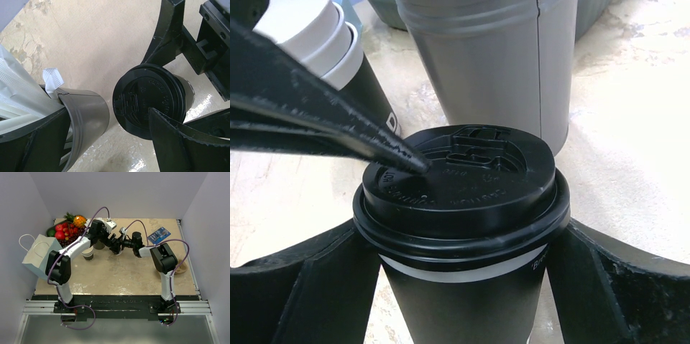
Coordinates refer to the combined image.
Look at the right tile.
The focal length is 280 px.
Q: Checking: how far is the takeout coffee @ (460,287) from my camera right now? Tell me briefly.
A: The takeout coffee @ (460,287) appears at a camera distance of 9.1 centimetres.
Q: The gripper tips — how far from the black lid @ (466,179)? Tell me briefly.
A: Distance from the claw tips to the black lid @ (466,179) is estimated at 4.9 centimetres.
